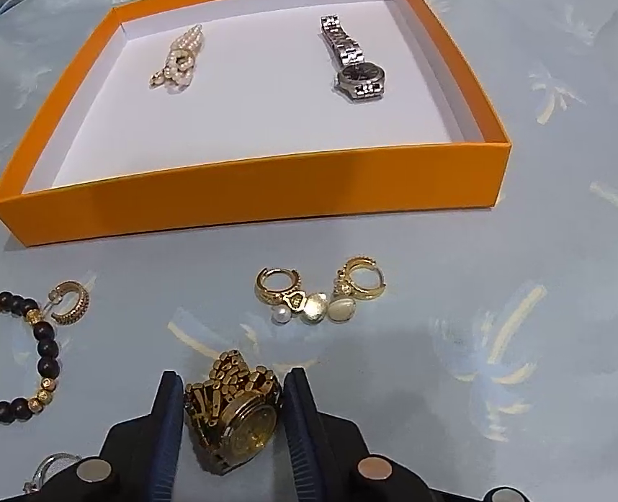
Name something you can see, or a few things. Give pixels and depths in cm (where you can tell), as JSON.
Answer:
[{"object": "gold hoop earring", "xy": [72, 299]}, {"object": "gold watch", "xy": [235, 418], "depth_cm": 11.2}, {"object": "pale blue cloth", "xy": [592, 151], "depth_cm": 17.8}, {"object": "silver watch", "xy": [352, 60], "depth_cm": 22.3}, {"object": "silver ring", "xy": [48, 465]}, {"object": "orange box", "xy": [253, 194], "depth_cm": 15.7}]

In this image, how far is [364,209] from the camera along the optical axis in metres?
0.164

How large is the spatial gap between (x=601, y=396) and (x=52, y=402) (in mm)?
186

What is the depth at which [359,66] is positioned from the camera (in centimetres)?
21.6

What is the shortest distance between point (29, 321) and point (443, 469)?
156 mm

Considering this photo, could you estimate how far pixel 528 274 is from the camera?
5.70 inches

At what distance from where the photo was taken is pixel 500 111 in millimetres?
199

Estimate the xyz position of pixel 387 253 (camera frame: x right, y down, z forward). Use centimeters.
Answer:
(2.8, 0.1, 15.6)

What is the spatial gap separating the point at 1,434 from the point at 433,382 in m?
0.151

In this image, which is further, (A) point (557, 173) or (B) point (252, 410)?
(A) point (557, 173)

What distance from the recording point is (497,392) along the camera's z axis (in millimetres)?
122

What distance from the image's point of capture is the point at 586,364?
123mm

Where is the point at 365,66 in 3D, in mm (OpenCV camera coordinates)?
(31, -94, 215)

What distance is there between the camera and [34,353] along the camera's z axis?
0.143 m

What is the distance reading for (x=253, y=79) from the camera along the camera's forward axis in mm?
233

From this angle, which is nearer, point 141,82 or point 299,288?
point 299,288

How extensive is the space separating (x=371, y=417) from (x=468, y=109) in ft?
0.428

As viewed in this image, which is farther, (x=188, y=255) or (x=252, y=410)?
(x=188, y=255)
